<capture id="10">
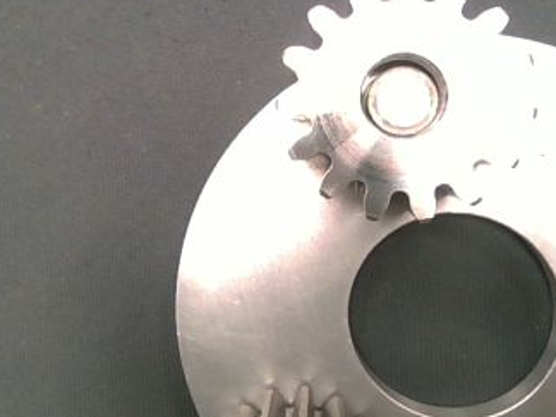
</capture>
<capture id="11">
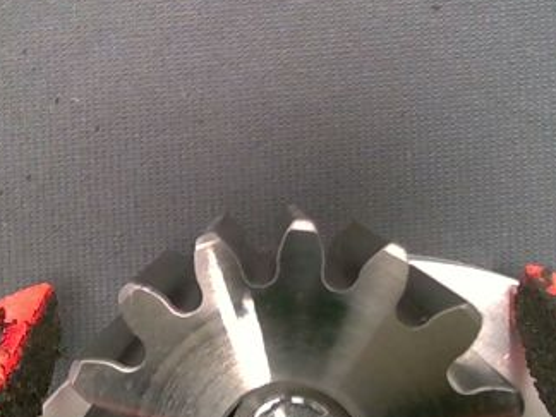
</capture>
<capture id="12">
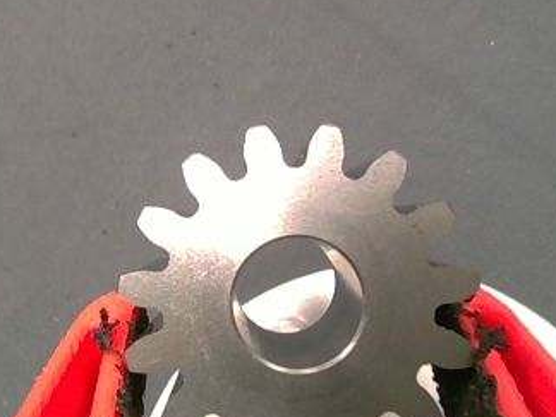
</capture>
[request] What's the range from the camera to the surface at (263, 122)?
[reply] Approximately 201mm.
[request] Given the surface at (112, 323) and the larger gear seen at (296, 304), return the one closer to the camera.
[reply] The surface at (112, 323) is the nearer one.
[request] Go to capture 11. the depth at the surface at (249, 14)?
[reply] The surface at (249, 14) sits about 105mm away.
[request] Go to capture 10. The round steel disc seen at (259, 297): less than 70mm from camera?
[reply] no
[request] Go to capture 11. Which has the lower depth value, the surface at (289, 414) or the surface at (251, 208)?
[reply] Should be the surface at (289, 414).
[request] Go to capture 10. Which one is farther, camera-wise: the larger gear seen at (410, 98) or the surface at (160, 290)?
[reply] The farther one is the surface at (160, 290).
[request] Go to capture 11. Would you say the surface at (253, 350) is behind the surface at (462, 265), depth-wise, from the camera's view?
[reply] no
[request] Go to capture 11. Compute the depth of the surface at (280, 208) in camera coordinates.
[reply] That's 108mm.
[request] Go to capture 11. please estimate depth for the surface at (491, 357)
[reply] Approximately 104mm.
